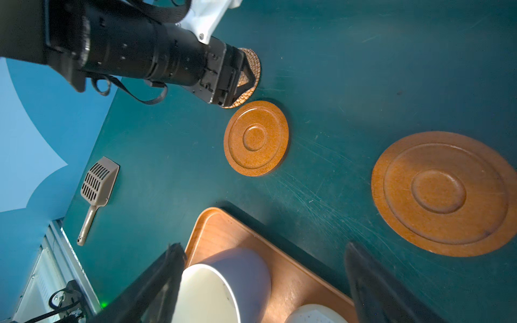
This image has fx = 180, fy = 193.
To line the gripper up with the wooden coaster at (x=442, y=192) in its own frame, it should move 18.1 centimeters right and 2.9 centimeters down.
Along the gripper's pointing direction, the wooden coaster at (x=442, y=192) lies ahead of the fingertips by 7.7 centimeters.
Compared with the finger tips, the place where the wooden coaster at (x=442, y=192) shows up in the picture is higher.
